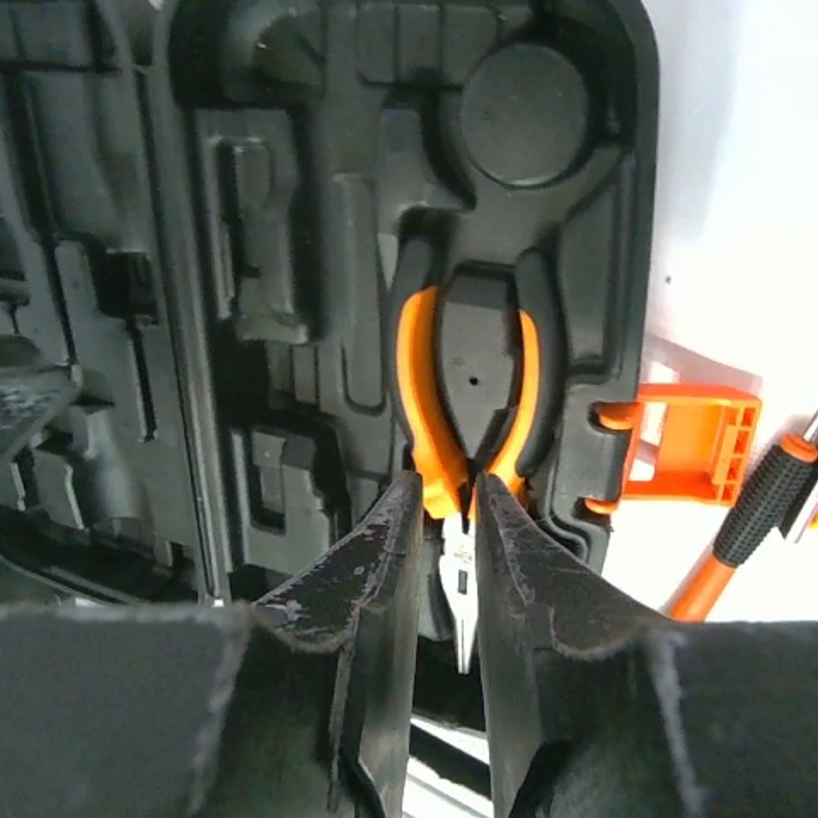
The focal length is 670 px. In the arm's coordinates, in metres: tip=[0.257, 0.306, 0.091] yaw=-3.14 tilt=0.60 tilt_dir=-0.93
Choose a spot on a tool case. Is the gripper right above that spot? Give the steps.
Tool case: pixel (174, 191)
Going straight down, the gripper lands at: (516, 396)
Error right in the image ≈ -0.113 m
Error up in the image ≈ 0.053 m
Image right, in the arm's axes = (cos(yaw), sin(yaw)) = (cos(-3.14), sin(-3.14)) = (-1.000, -0.002)
Image up, in the arm's axes = (-sin(yaw), cos(yaw)) = (0.002, -1.000)
Move = error right * image right + error up * image up = -0.113 * (-1.000, -0.002) + 0.053 * (0.002, -1.000) = (0.113, -0.053) m
Goal = tip + move = (0.257, 0.306) + (0.113, -0.053) = (0.370, 0.253) m
Distance to move = sqrt(0.113^2 + (-0.053)^2) = 0.125 m
Lined up (within 0.02 m)? 0.125 >= 0.02, so no
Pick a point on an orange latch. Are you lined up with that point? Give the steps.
Orange latch: pixel (709, 425)
Going straight down, the gripper lands at: (516, 396)
Error right in the image ≈ 0.055 m
Error up in the image ≈ -0.007 m
Image right, in the arm's axes = (cos(yaw), sin(yaw)) = (cos(-3.14), sin(-3.14)) = (-1.000, -0.002)
Image up, in the arm's axes = (-sin(yaw), cos(yaw)) = (0.002, -1.000)
Move = error right * image right + error up * image up = 0.055 * (-1.000, -0.002) + (-0.007) * (0.002, -1.000) = (-0.055, 0.007) m
Goal = tip + move = (0.257, 0.306) + (-0.055, 0.007) = (0.202, 0.313) m
Distance to move = sqrt((-0.055)^2 + 0.007^2) = 0.055 m
Lined up (within 0.02 m)? 0.055 >= 0.02, so no
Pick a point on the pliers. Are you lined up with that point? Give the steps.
Pliers: pixel (440, 460)
Going straight down, the gripper lands at: (516, 396)
Error right in the image ≈ -0.023 m
Error up in the image ≈ -0.025 m
Image right, in the arm's axes = (cos(yaw), sin(yaw)) = (cos(-3.14), sin(-3.14)) = (-1.000, -0.002)
Image up, in the arm's axes = (-sin(yaw), cos(yaw)) = (0.002, -1.000)
Move = error right * image right + error up * image up = -0.023 * (-1.000, -0.002) + (-0.025) * (0.002, -1.000) = (0.023, 0.025) m
Goal = tip + move = (0.257, 0.306) + (0.023, 0.025) = (0.280, 0.331) m
Distance to move = sqrt(0.023^2 + 0.025^2) = 0.034 m
Lined up (within 0.02 m)? 0.034 >= 0.02, so no
